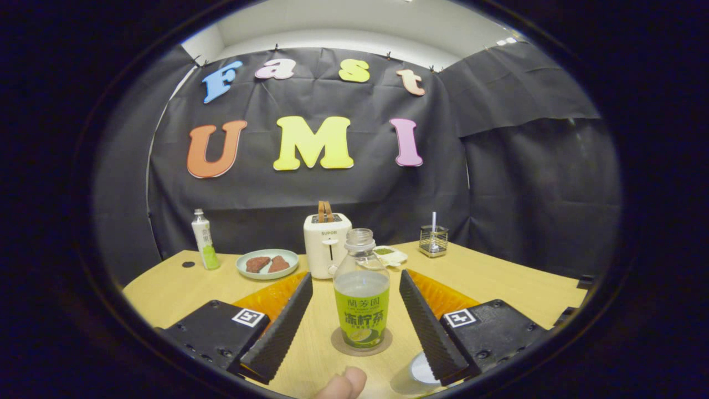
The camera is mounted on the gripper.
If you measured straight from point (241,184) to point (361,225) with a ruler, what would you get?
roughly 49.9 cm
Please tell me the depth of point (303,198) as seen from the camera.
roughly 62.8 cm
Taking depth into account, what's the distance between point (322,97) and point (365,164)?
roughly 41.5 cm
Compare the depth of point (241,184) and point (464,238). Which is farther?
point (464,238)
